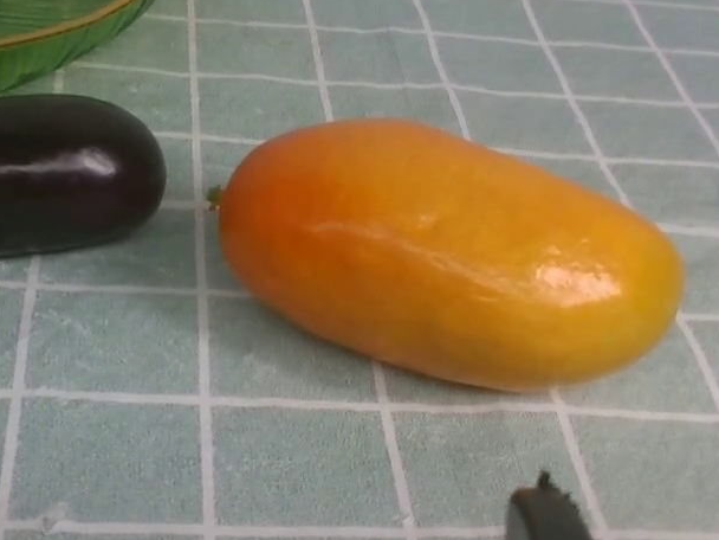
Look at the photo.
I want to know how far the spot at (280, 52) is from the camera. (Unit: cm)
about 41.9 cm

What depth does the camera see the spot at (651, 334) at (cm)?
about 27.9 cm

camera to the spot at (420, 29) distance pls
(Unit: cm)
about 44.9 cm

